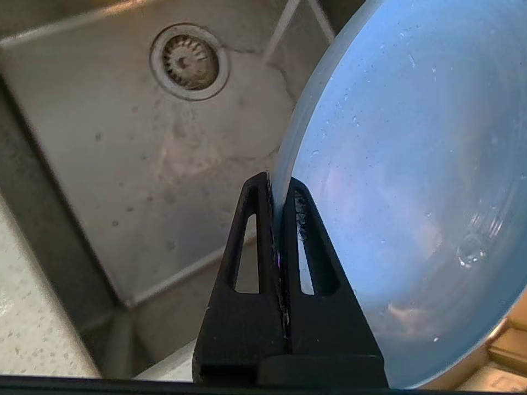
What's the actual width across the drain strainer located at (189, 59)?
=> 11.5 centimetres.
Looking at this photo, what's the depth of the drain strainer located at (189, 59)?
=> 52.9 centimetres.
